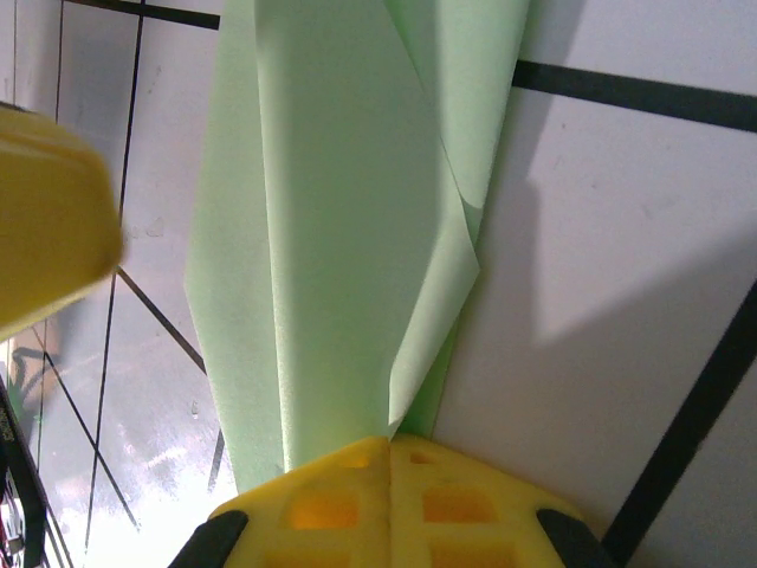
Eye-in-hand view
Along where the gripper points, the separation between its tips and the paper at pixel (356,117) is 2.4 cm.
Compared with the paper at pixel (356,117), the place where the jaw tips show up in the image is lower.
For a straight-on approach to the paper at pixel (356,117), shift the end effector 0.6 cm to the left and 6.2 cm up.
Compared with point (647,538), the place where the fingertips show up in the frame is higher.
